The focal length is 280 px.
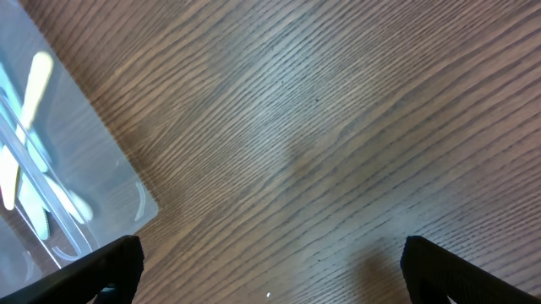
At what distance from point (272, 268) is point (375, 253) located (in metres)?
0.09

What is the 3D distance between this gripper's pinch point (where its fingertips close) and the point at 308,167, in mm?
146

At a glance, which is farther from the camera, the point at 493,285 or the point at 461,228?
the point at 461,228

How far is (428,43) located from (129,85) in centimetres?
25.9

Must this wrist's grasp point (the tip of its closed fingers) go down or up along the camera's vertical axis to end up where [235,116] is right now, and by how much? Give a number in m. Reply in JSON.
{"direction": "up", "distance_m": 0.066}

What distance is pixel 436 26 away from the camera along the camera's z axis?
0.20 m

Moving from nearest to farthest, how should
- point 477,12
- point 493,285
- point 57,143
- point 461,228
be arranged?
point 493,285 < point 477,12 < point 461,228 < point 57,143

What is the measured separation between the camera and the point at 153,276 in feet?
0.95

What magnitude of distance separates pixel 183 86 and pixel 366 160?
17.2 cm

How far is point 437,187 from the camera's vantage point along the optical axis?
0.21 m

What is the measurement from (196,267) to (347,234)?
0.15 m

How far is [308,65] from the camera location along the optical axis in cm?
22.2

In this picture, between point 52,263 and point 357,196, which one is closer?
point 357,196

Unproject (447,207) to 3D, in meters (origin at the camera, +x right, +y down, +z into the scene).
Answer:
(0.142, 0.045, 0.215)

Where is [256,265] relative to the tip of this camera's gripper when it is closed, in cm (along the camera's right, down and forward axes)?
(-1.1, 7.4, 16.5)

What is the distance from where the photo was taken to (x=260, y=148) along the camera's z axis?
241 mm

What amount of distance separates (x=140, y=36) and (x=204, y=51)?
0.215ft

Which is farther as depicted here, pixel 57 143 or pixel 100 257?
pixel 57 143

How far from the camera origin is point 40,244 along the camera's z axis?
316 mm

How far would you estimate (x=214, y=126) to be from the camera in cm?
24.8

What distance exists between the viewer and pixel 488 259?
21.4 centimetres

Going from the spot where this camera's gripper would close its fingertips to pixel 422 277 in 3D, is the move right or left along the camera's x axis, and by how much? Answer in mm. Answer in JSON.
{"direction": "right", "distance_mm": 47}

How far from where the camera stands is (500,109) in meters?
0.20

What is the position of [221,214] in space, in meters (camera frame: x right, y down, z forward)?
(-0.044, 0.060, 0.259)

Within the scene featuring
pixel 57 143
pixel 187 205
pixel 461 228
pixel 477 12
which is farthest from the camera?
pixel 57 143

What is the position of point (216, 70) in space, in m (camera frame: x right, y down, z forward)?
(-0.045, -0.070, 0.239)

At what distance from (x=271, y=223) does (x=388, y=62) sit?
0.17m
